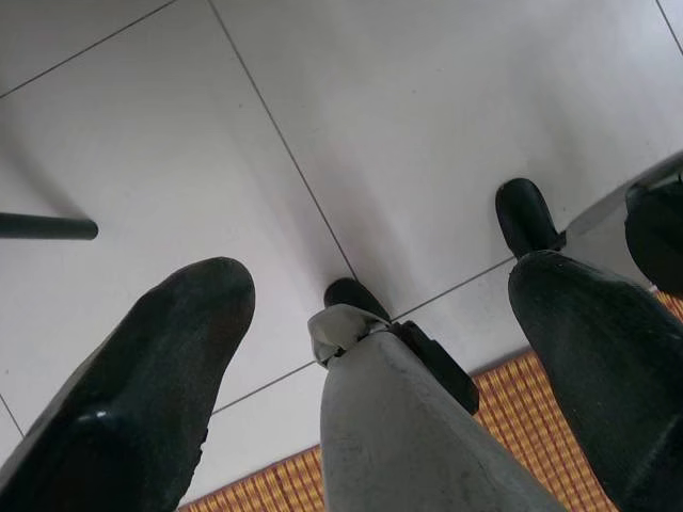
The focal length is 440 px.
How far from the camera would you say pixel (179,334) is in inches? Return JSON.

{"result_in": 2.7}

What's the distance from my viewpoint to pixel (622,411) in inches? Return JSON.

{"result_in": 2.5}

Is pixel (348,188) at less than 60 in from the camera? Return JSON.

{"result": true}

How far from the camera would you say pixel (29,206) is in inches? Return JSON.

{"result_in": 23.5}

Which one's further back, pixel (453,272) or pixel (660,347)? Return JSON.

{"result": "pixel (453,272)"}

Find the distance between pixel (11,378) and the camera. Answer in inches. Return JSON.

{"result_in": 23.9}

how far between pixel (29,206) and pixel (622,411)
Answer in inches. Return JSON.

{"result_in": 28.4}

